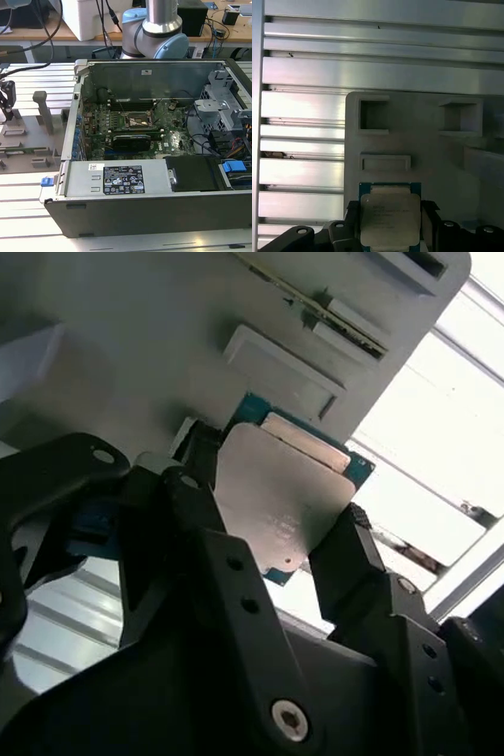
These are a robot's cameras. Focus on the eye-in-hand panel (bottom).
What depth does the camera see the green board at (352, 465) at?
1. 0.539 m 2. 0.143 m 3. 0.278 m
2
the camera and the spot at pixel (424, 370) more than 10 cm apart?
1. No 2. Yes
2
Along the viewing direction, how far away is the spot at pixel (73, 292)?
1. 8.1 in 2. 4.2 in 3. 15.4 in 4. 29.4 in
1
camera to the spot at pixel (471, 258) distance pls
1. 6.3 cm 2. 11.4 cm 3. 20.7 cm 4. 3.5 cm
3
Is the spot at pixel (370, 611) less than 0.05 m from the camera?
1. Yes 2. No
2
